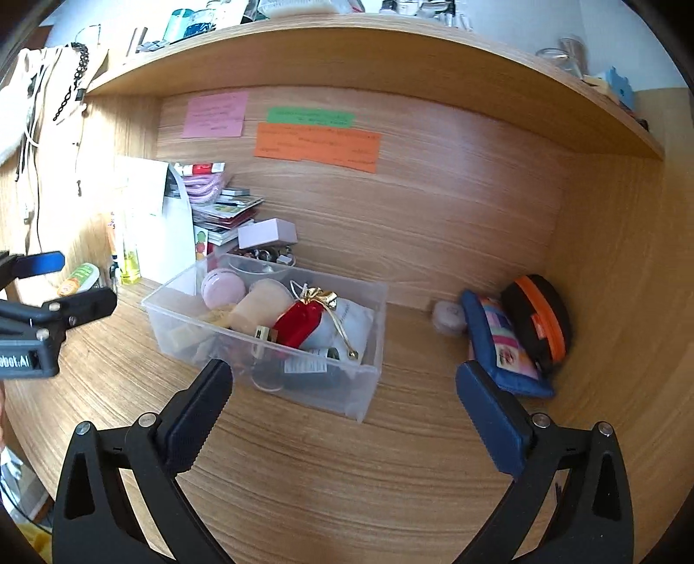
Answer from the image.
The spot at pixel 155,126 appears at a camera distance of 15.2 in.
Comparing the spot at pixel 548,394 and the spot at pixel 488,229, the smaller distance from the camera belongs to the spot at pixel 548,394.
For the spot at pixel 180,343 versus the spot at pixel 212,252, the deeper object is the spot at pixel 212,252.
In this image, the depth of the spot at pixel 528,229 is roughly 14.0 in.
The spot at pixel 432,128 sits 13.0 in from the camera.
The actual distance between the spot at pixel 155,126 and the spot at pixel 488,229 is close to 26.6 in.
